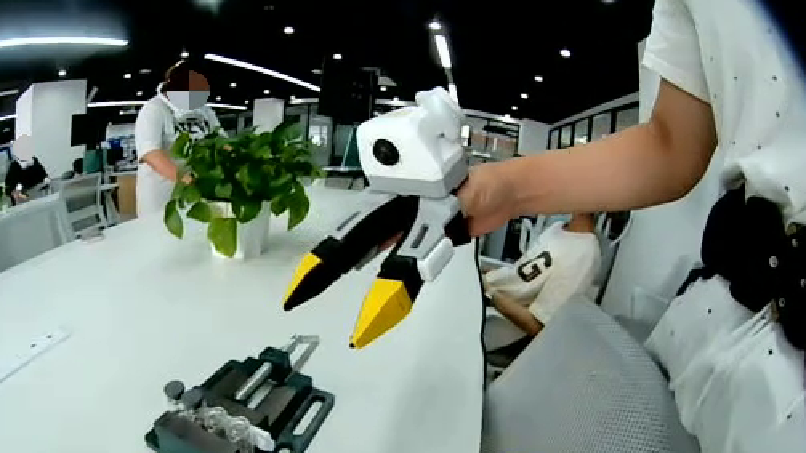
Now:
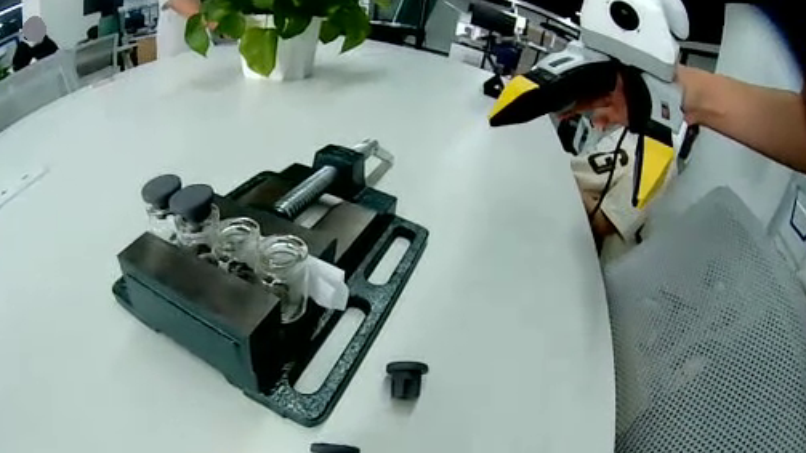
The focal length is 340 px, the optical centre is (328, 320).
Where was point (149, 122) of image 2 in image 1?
[143, 301]
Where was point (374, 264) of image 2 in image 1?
[297, 421]
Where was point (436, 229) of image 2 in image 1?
[341, 394]
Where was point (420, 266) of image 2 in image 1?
[328, 419]
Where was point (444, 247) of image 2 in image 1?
[345, 405]
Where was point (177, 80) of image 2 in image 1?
[159, 253]
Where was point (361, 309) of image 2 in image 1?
[288, 449]
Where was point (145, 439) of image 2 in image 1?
out of view
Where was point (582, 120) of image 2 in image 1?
[524, 222]
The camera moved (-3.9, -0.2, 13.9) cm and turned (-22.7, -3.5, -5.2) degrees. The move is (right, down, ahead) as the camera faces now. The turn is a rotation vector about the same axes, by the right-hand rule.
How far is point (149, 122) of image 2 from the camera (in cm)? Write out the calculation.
In image 1: (143, 301)
Lens distortion: too large to triangulate
Depth by eye: about 35.1 cm
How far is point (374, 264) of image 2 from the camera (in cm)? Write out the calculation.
In image 1: (297, 421)
Lens distortion: small
With the camera's turn undone = (297, 421) rotated by (22.7, 3.5, 5.2) degrees = (316, 281)
Shift in x = 316 - 374 = -58 px
Pixels from centre = 316 - 328 = -12 px
Depth = (focal length * move right - pixels from centre * move ahead) / shift = (340 * (-3.9) - (-12) * 13.9) / (-58) = (-1326 - (-166.8)) / (-58) = -1159.2 / (-58) = 20.0 cm
